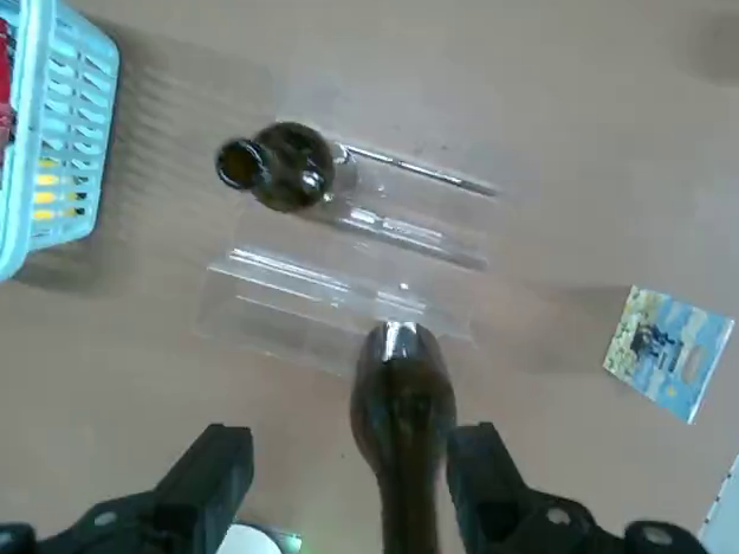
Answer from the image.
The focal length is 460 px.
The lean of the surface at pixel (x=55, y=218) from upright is 6°.
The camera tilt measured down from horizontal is 80°.
